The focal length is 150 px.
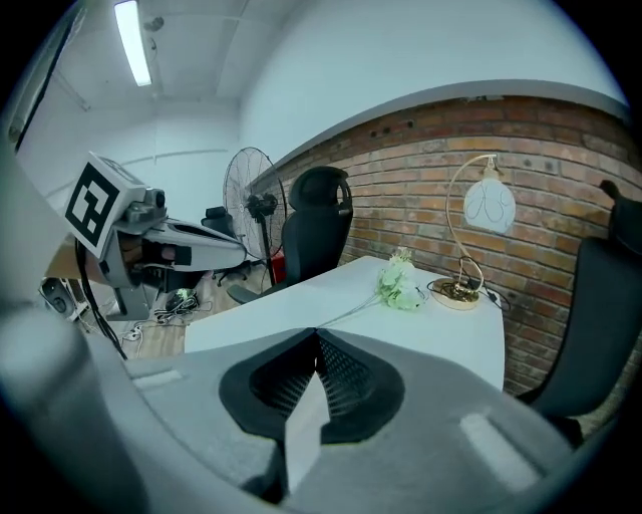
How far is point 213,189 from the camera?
2.080 metres

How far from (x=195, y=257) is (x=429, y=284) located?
0.614 meters

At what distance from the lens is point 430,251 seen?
1.885 feet

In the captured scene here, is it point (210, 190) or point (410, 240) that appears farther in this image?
point (210, 190)

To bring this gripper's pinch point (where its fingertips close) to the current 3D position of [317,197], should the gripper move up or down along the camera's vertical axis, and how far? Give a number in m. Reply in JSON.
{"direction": "up", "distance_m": 0.273}

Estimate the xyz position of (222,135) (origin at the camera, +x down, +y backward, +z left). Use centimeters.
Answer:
(-199.8, -189.2, 161.8)

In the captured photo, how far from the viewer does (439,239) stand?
0.534 meters

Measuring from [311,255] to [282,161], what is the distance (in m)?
1.076

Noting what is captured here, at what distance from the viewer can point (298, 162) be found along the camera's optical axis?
3.833ft

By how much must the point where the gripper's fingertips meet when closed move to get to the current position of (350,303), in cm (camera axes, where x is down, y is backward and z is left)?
(8.8, -32.0, -9.7)

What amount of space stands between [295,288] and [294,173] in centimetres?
112.2

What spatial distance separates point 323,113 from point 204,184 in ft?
7.569

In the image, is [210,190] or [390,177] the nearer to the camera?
[390,177]

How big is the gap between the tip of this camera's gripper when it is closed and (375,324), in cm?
29.3

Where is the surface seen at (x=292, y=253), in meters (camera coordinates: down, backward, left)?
(-0.005, -0.485, 0.087)

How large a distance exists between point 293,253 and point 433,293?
46.5 centimetres

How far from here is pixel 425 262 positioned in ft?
1.974

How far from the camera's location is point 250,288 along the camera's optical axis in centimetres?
195.7

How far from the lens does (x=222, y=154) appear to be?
6.563 ft

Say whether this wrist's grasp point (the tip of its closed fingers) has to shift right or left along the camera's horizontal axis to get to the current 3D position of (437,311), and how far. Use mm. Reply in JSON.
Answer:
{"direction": "right", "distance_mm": 328}

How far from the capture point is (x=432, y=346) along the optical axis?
24.7cm

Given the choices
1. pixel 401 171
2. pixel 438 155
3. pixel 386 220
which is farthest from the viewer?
pixel 386 220

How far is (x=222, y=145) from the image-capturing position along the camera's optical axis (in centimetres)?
194.8

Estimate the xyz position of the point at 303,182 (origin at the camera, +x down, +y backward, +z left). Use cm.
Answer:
(-25.5, -50.3, 5.6)

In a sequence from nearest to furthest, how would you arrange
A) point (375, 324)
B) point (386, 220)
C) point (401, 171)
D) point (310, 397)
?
point (310, 397), point (375, 324), point (401, 171), point (386, 220)

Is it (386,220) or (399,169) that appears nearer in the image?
(399,169)

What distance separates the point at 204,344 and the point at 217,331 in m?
0.048
